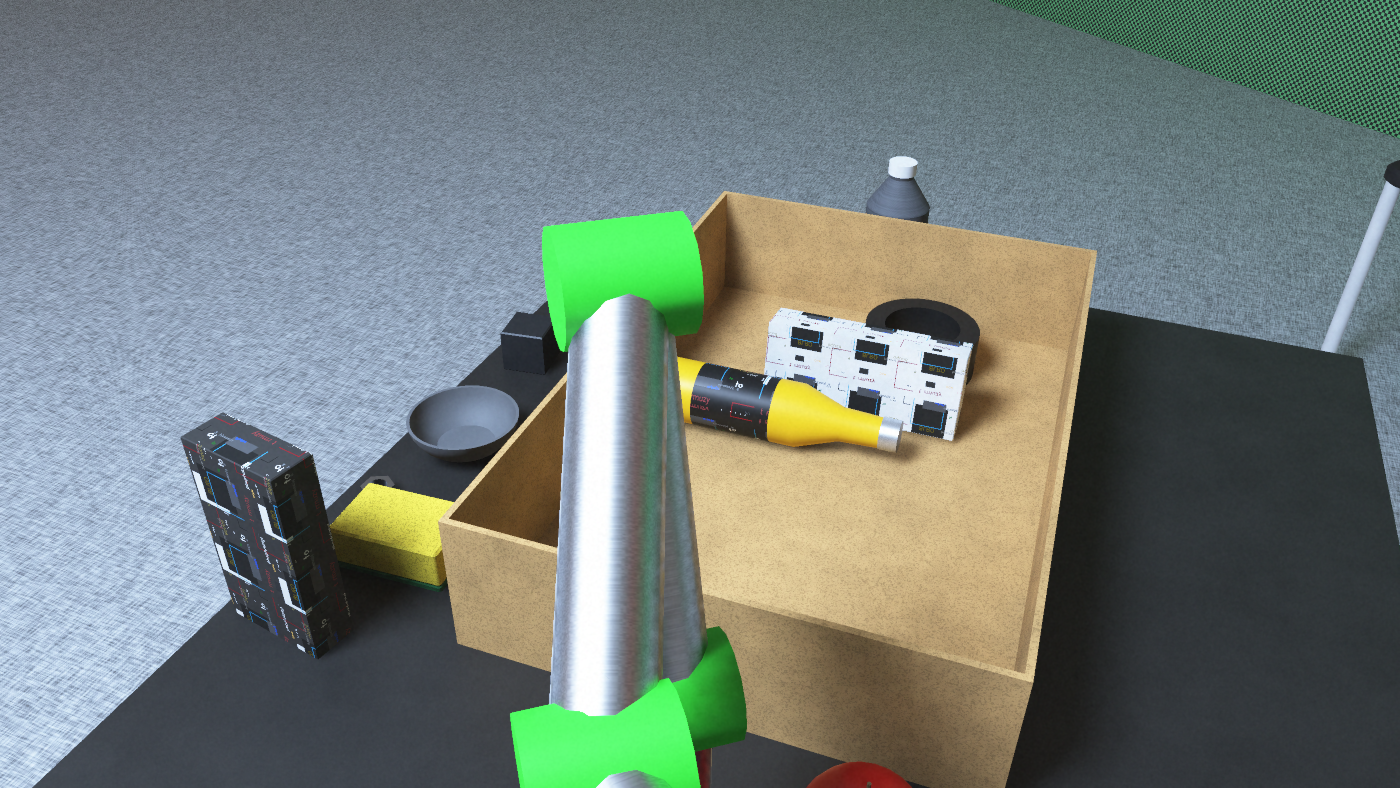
nearer the camera, the bowl at pixel x=463, y=422 or the sponge at pixel x=393, y=536:
the sponge
how much farther the spot at pixel x=1297, y=318 is than the cube at pixel x=529, y=343:
53.3 in
the spot at pixel x=430, y=521 z-depth:
34.3 in
depth at the bottle at pixel x=776, y=409:
38.9 in
the cube at pixel x=529, y=343 ↔ the bowl at pixel x=463, y=422 distance:
4.4 in
